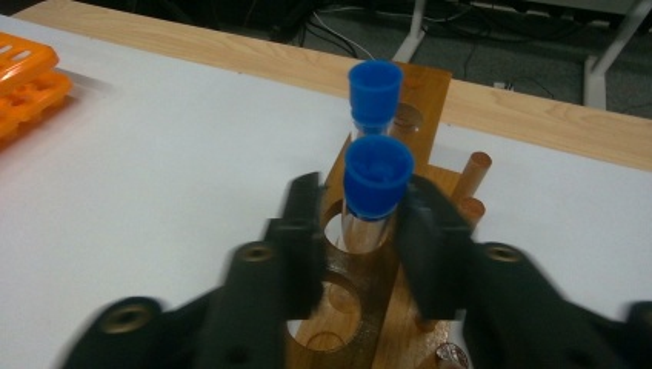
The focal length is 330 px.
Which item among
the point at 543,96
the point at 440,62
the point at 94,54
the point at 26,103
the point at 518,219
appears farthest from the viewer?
the point at 440,62

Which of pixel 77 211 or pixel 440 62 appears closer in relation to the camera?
pixel 77 211

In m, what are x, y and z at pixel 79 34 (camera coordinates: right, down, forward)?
(-0.312, -0.191, 0.420)

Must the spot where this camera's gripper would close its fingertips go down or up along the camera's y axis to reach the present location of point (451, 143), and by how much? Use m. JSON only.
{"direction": "up", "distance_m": 0.040}

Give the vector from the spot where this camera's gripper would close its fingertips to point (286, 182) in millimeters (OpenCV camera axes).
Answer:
(-36, -10, 126)

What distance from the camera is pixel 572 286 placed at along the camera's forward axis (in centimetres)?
18.7

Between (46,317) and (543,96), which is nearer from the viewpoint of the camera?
(46,317)

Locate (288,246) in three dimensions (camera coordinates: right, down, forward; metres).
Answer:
(-0.008, 0.014, 0.074)

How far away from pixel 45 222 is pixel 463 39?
5.749 feet

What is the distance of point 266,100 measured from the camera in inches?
11.68

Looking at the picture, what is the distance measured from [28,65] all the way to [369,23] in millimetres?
1688

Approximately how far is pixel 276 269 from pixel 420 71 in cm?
14.2

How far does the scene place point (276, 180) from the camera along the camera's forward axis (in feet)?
0.784

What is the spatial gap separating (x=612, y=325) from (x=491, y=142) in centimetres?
22.2

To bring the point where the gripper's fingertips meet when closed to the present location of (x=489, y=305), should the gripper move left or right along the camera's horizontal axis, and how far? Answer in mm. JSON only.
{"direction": "right", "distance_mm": 21}

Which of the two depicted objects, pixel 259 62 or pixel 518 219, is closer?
pixel 518 219

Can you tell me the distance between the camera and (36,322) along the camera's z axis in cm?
18.0

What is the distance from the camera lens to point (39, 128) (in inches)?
10.99

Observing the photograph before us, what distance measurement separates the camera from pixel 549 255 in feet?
0.651

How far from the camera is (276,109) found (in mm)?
288

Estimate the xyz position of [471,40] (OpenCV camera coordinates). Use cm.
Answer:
(69.1, -68.0, 156.2)

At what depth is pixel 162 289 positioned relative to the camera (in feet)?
0.622

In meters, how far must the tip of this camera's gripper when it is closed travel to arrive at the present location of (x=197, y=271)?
0.127

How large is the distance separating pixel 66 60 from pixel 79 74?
1.43 inches

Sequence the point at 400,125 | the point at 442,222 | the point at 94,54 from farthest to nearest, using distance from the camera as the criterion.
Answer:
the point at 94,54 → the point at 400,125 → the point at 442,222

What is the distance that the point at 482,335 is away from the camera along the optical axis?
2.59 inches

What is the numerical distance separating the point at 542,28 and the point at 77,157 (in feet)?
6.444
